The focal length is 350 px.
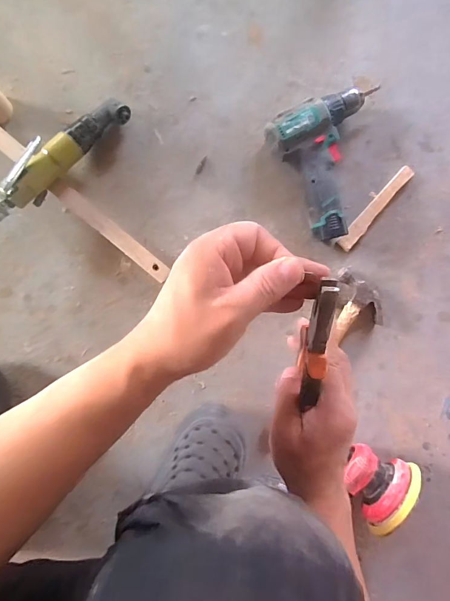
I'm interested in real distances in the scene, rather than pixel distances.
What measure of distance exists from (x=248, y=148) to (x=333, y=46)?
0.686 feet

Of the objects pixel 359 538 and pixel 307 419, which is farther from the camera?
pixel 359 538

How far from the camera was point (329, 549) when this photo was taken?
0.589 ft

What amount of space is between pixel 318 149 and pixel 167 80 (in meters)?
0.248

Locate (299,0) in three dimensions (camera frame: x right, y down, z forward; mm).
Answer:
(115, -460, 498)

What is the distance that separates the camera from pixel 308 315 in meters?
0.560

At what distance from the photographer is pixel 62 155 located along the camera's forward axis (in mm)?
460

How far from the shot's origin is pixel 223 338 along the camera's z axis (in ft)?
0.733

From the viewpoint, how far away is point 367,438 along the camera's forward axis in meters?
0.575

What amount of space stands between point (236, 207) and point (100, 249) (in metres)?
0.218

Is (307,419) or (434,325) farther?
(434,325)

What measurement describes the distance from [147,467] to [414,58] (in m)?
0.777

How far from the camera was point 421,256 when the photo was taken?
0.561 metres

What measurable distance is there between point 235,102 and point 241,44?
85mm

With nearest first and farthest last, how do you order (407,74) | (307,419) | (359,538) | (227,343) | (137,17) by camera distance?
(227,343) → (307,419) → (137,17) → (407,74) → (359,538)

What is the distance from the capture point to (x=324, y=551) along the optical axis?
6.96 inches

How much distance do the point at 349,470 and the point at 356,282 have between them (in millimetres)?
281

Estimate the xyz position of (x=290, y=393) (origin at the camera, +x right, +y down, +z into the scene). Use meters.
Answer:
(0.062, 0.086, 0.329)

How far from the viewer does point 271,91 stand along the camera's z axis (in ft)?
1.697

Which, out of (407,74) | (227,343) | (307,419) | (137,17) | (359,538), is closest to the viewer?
(227,343)

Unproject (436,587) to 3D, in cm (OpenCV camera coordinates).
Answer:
(35.6, 48.0, 60.4)

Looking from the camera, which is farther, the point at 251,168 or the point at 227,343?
the point at 251,168

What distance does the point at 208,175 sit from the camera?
526 millimetres
